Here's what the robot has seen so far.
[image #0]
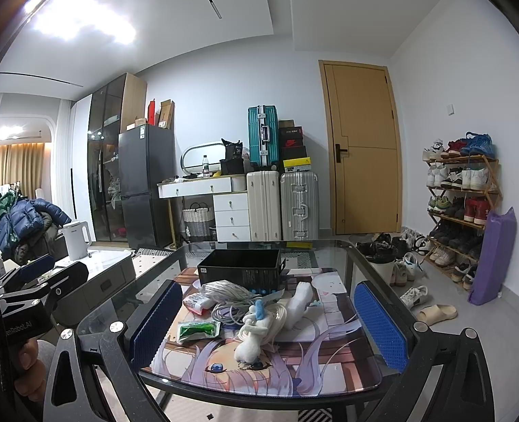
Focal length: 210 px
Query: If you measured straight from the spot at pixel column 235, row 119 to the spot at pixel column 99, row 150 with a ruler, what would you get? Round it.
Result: 1.9 metres.
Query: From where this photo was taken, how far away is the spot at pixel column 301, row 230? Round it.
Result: 1.9 metres.
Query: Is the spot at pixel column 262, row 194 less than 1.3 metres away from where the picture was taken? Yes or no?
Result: No.
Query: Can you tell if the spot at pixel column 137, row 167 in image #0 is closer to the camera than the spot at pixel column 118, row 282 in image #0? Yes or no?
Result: No.
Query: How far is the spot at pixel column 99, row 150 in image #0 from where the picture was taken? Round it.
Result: 2.1 metres.
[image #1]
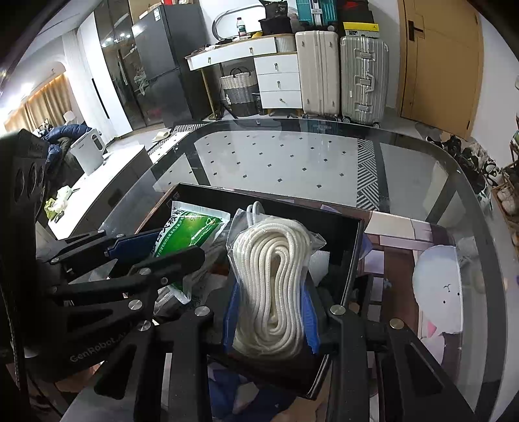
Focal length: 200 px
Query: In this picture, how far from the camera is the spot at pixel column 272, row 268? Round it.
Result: 0.1 metres.
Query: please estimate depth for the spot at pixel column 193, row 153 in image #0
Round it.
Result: 2.3 metres.
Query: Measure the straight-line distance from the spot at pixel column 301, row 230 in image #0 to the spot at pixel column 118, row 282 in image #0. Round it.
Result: 1.5 metres.
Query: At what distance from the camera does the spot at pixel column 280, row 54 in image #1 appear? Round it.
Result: 1.0 metres.
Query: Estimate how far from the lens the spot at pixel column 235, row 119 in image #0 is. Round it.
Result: 2.3 metres.
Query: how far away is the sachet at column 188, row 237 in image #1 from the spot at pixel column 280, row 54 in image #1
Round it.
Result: 1.5 metres.
